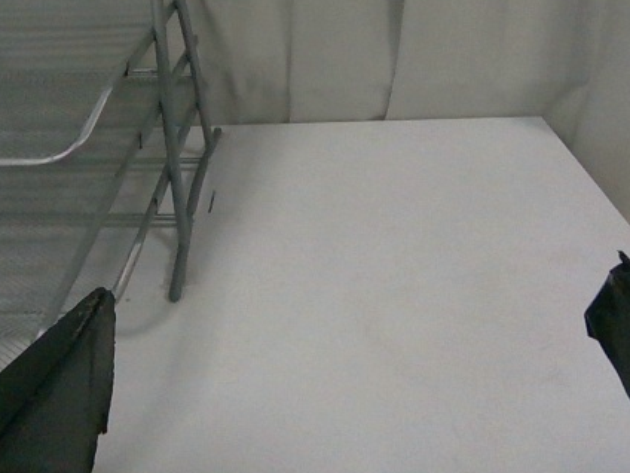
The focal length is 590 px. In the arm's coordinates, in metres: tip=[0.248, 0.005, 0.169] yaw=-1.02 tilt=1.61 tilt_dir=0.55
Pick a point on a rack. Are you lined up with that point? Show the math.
Rack: at (168, 91)
Where the gripper would land if it went straight down: below the image
Offset right in the image ≈ -0.096 m
Offset up in the image ≈ 0.327 m
Image right, in the arm's axes = (cos(yaw), sin(yaw)) = (cos(-1.02), sin(-1.02)) = (0.523, -0.852)
Image up, in the arm's axes = (-sin(yaw), cos(yaw)) = (0.852, 0.523)
Move = offset right * image right + offset up * image up = -0.096 * (0.523, -0.852) + 0.327 * (0.852, 0.523) = (0.228, 0.253) m
Target = tip + move = (0.248, 0.005) + (0.228, 0.253) = (0.476, 0.258) m
Distance to move = sqrt(0.228^2 + 0.253^2) = 0.341 m
Lined up (within 0.02 m)? 0.341 >= 0.02, so no
